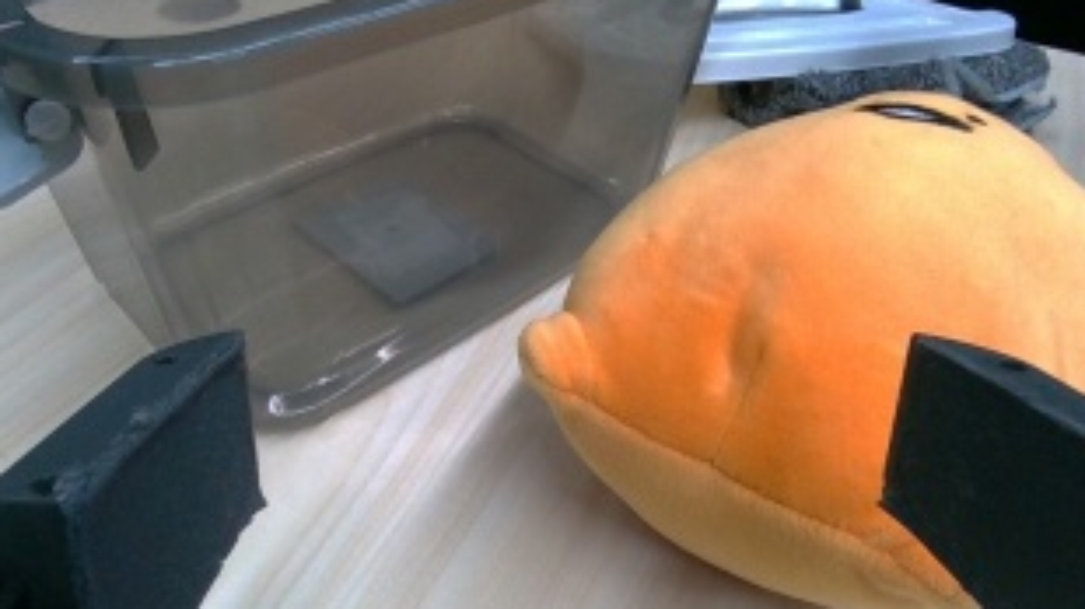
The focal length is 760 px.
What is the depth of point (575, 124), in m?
0.236
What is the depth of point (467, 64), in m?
0.187
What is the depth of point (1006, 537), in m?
0.070
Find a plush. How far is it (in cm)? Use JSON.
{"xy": [883, 222], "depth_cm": 15.1}
